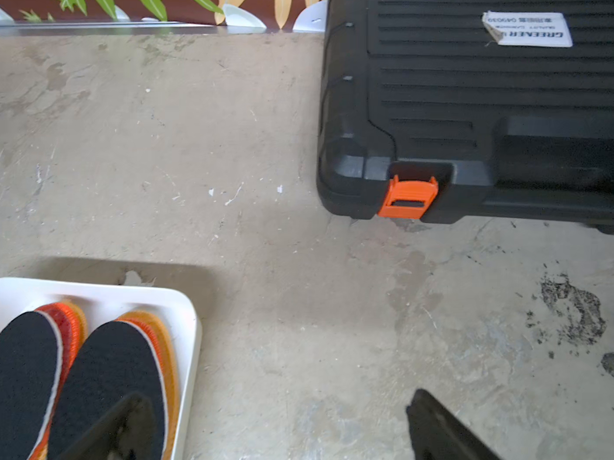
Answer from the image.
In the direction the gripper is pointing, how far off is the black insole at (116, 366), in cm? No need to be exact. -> 9 cm
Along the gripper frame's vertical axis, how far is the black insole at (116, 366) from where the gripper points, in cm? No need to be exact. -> Down 9 cm
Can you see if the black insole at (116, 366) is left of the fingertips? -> Yes
